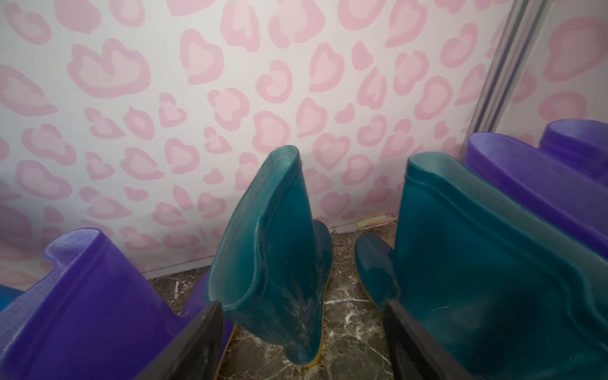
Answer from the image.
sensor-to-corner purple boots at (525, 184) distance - 16.5 centimetres
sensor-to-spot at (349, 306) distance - 37.8 centimetres
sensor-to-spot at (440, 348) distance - 6.7 centimetres
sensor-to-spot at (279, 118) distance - 36.4 centimetres
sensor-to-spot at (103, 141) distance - 33.9 centimetres
